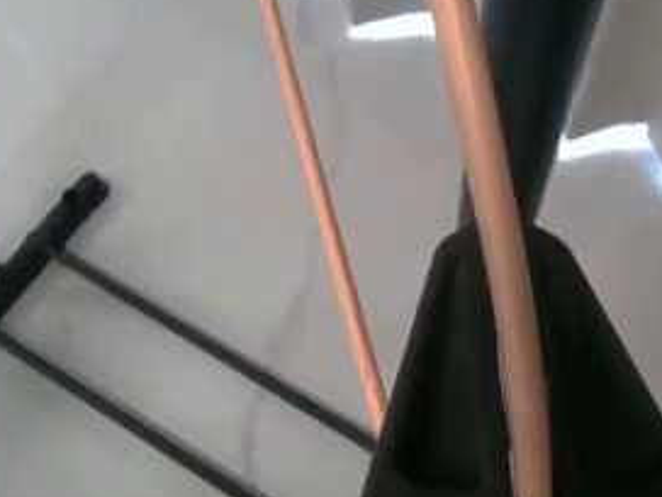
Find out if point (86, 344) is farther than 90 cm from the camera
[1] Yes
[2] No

1

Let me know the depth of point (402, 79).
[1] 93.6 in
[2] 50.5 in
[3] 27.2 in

2

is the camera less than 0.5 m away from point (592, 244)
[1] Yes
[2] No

2

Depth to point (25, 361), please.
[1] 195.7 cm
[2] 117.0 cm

2

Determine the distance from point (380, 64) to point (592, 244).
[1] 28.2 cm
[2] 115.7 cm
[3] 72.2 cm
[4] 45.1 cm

4

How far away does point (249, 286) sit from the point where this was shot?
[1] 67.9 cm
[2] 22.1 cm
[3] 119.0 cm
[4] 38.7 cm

3

